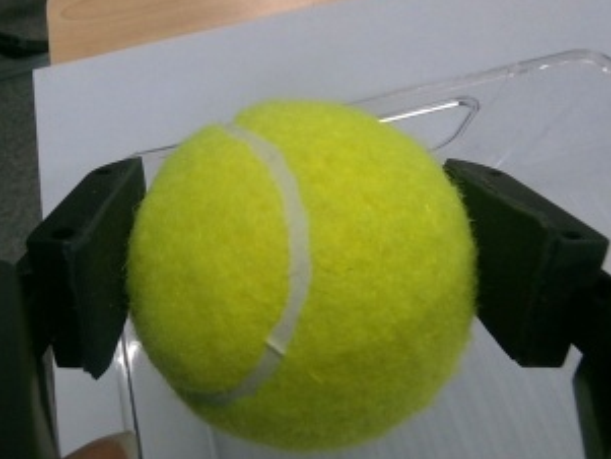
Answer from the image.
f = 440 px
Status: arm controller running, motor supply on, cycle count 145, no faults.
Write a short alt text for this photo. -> A fuzzy yellow-green tennis ball sits between two black gripper jaws above a clear plastic tray.
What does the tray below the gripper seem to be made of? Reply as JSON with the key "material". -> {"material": "clear plastic"}
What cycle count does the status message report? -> The status message reports a cycle count of 145.
What's the distance to the tennis ball at (301, 275) from the camera position? Use a full sentence. -> Measured from the camera, the tennis ball at (301, 275) is 7.2 cm away.
What distance separates point (549, 147) from the camera? Tell me briefly. -> From the lens, point (549, 147) is about 21.9 cm away.
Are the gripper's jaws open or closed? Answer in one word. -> Open
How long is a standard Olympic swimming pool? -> 50 metres
